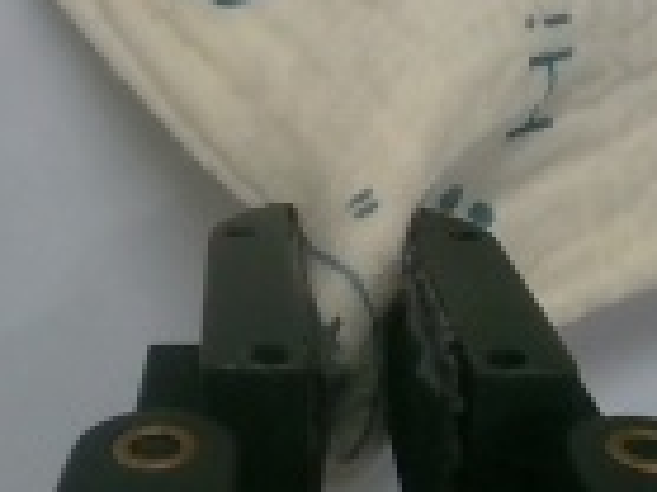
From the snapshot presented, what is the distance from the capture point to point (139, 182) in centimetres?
13.5

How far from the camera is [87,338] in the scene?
0.12m

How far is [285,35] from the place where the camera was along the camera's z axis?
139 millimetres

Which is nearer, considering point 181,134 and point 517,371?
point 517,371

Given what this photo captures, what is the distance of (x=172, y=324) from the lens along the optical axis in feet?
0.42

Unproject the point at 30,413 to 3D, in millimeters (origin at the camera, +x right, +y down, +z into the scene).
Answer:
(-35, 20, 118)

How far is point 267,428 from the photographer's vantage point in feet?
0.26

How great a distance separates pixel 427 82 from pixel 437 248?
3.2 centimetres

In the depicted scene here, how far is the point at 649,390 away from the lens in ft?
0.43

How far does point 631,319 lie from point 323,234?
0.149ft

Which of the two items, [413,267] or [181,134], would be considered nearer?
[413,267]

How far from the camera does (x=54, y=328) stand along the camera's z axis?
0.12 metres

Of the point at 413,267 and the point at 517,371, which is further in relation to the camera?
the point at 413,267

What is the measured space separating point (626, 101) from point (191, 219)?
0.212 feet

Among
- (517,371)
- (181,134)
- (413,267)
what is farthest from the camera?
(181,134)

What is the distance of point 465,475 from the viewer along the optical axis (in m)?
0.08

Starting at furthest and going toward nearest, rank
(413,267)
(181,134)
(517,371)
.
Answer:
(181,134)
(413,267)
(517,371)

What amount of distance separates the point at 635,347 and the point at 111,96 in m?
0.08

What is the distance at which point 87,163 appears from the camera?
0.14 metres

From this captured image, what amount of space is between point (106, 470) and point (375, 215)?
0.05 meters

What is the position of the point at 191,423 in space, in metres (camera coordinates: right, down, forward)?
(-0.010, 0.013, 0.076)

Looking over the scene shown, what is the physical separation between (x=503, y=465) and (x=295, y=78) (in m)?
0.07

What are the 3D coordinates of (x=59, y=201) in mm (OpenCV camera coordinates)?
(-35, -6, 133)
